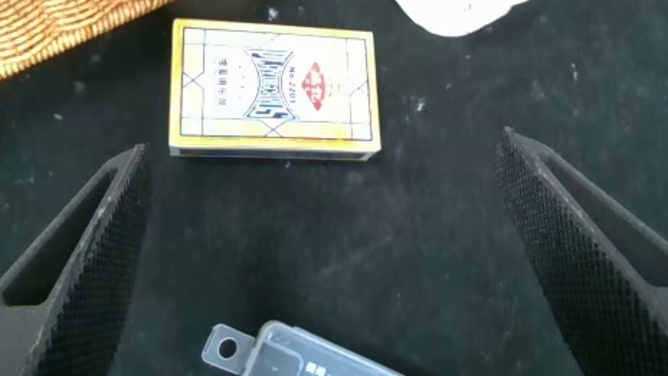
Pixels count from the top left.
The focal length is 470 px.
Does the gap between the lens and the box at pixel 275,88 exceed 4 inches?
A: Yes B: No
A
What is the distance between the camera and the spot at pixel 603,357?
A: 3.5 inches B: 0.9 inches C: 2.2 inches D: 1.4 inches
A
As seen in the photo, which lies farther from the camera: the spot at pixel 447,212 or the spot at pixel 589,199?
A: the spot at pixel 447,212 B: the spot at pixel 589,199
A
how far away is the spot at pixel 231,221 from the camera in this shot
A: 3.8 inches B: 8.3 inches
B
